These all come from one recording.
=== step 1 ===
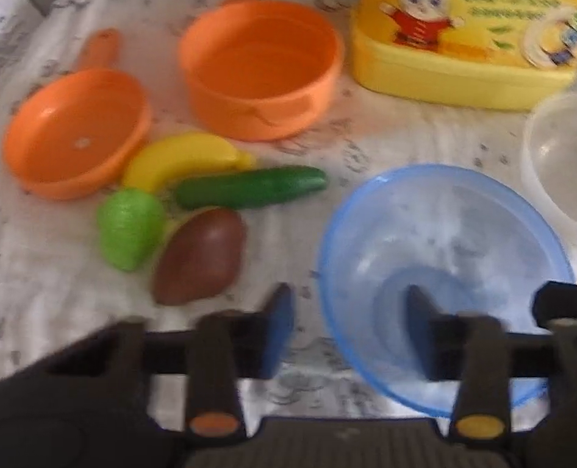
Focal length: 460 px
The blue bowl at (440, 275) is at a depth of 20.8 cm.
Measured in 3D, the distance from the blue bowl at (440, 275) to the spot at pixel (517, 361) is 12.3 cm.
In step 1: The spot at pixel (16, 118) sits 23.5 cm from the camera.
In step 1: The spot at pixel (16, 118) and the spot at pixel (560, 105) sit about 32.3 cm from each other.
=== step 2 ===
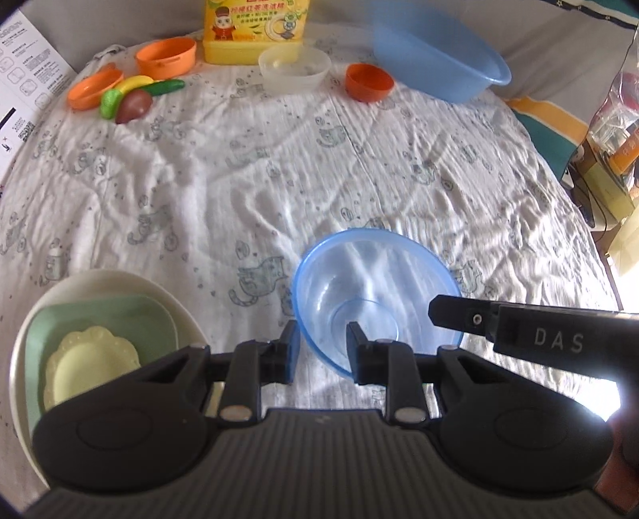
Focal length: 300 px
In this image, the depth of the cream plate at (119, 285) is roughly 17.4 cm.
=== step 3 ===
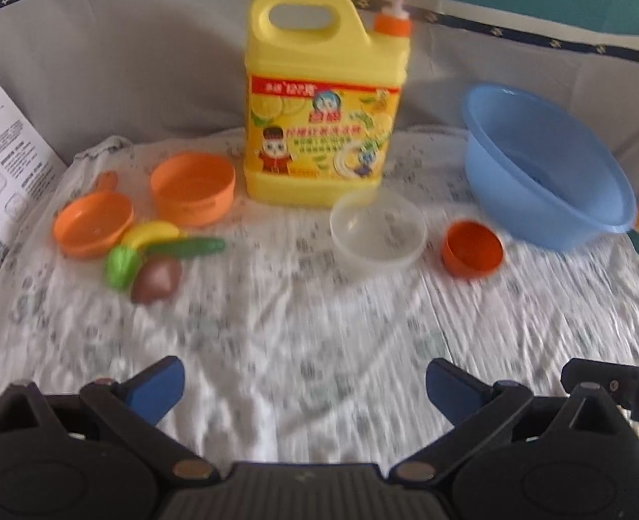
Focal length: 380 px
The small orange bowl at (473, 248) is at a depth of 37.6 cm.
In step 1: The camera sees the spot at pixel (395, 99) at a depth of 26.2 cm.
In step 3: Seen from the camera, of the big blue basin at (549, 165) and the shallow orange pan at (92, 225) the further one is the big blue basin.
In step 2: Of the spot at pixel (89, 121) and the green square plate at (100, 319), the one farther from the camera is the spot at pixel (89, 121).
